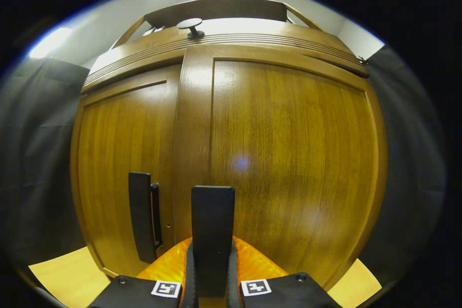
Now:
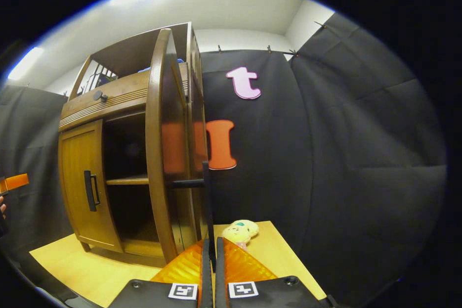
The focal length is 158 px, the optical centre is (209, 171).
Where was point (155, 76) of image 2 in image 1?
moved
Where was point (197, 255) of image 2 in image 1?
on the gripper
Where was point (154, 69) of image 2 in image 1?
moved
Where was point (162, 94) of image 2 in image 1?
moved
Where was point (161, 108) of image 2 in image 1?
moved
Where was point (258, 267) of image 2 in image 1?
on the gripper
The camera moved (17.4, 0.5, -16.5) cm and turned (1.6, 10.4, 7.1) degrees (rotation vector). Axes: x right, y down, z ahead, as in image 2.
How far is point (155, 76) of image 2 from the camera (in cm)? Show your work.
In image 1: it moved, so can't triangulate
Depth by eye ≈ 10.2 cm
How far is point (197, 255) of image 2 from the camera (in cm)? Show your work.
In image 1: it moves with the camera, so can't triangulate
Depth by eye ≈ 10.4 cm
